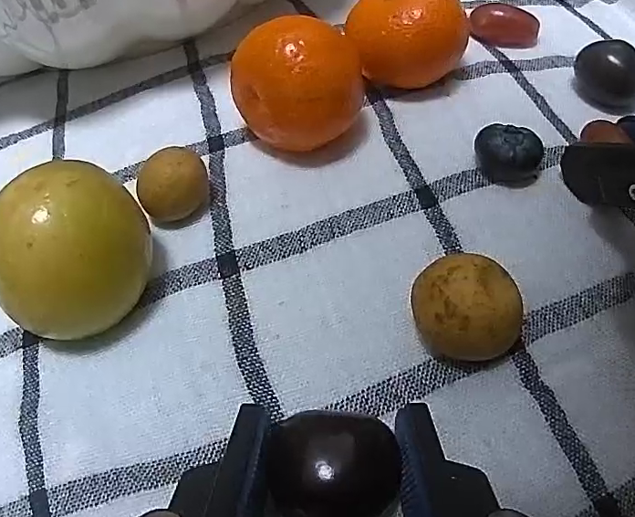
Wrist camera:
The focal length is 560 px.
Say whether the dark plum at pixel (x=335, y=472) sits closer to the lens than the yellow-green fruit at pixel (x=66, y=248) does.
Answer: Yes.
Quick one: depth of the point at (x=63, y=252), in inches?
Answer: The depth is 4.9 in.
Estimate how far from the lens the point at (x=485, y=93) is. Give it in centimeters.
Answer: 19.9 cm from the camera.
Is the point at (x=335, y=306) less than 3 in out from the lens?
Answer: No.
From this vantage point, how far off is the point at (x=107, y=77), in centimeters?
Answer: 23.1 cm or so.
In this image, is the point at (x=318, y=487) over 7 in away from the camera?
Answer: No.
